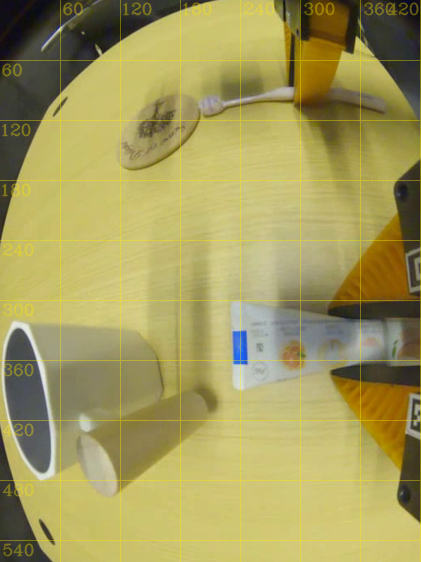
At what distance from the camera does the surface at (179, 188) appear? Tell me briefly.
Depth: 22.4 centimetres.
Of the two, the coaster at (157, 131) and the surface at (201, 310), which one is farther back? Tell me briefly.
The more distant is the coaster at (157, 131).
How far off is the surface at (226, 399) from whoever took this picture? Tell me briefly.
Close to 16.8 centimetres.
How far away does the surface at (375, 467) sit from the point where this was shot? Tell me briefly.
Estimated at 11.4 centimetres.
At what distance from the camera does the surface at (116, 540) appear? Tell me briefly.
Roughly 17.1 centimetres from the viewpoint.
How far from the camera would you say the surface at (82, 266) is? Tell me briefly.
It's roughly 25.1 centimetres from the lens.
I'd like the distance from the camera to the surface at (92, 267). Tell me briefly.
Somewhere near 24.3 centimetres.
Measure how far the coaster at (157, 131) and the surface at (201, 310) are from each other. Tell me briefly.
~21.5 centimetres
